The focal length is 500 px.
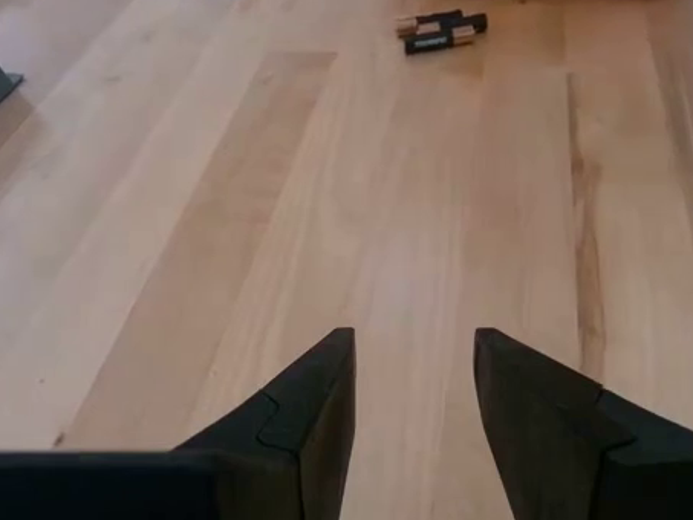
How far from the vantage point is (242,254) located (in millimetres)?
232

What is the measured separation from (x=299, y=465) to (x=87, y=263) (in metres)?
0.222

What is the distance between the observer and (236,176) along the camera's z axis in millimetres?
265

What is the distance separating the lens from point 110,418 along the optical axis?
0.195 meters

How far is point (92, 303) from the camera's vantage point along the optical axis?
23.0cm

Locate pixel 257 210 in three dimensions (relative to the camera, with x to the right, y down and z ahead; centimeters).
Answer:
(-4.3, -2.4, 24.8)

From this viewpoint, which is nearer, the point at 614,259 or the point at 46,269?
the point at 614,259

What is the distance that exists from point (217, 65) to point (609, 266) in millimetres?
268

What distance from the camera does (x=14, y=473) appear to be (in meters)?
0.036

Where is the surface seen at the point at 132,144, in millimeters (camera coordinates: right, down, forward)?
(-124, -67, 296)

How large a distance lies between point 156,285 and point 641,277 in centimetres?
20.8

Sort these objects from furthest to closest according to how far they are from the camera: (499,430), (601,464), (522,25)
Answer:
(522,25) > (499,430) > (601,464)

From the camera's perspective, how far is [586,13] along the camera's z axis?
1.001ft

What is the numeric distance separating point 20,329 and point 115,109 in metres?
0.156

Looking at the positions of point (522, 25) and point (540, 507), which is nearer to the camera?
point (540, 507)

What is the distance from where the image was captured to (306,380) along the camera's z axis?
7.9cm

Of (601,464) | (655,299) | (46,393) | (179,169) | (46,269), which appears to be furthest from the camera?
(179,169)

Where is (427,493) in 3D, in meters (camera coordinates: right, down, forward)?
(0.027, 0.076, 0.159)

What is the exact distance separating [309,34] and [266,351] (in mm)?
234

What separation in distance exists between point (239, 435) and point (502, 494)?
125 mm

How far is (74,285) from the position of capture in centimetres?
23.8

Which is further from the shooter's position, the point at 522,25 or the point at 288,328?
the point at 522,25

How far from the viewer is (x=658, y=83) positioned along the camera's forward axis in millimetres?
257
